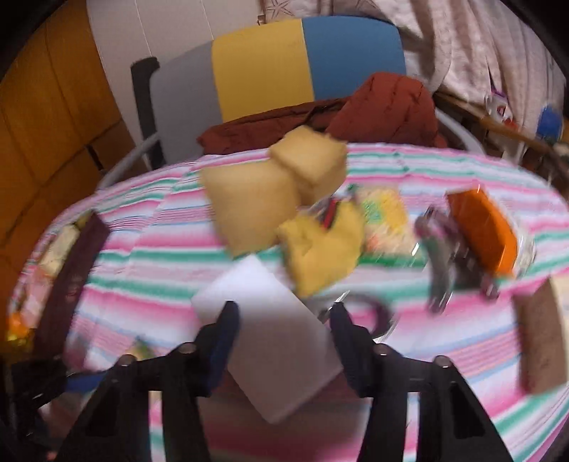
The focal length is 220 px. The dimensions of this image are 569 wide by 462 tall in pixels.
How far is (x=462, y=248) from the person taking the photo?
14.8cm

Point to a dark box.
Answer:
(68,270)

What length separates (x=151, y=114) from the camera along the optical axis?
0.845 m

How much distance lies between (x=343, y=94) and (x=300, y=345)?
33.18 inches

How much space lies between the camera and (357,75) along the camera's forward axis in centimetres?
57.4

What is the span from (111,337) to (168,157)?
1027 millimetres

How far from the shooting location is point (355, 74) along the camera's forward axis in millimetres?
573

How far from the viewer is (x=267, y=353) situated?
10.7 centimetres

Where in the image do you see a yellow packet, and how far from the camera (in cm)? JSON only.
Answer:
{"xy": [320, 245], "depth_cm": 15.2}

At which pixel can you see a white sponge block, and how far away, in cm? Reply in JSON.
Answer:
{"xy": [270, 341], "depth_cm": 10.9}

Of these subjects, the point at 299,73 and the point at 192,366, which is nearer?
the point at 192,366

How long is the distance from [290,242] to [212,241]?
0.102m

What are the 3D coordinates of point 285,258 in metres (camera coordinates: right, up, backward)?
(0.002, -0.008, -0.196)

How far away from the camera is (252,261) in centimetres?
14.7

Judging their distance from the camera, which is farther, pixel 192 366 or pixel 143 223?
pixel 143 223

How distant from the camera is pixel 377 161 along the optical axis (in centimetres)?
27.6

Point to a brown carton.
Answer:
[541,334]

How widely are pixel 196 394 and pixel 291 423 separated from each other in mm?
83

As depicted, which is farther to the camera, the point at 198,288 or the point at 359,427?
the point at 198,288

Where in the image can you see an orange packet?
(484, 231)

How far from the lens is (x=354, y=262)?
16.7 centimetres

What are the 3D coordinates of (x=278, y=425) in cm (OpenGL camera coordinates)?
(-0.3, -11.3, -10.7)

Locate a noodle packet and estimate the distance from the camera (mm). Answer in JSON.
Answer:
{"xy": [384, 220], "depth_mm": 183}
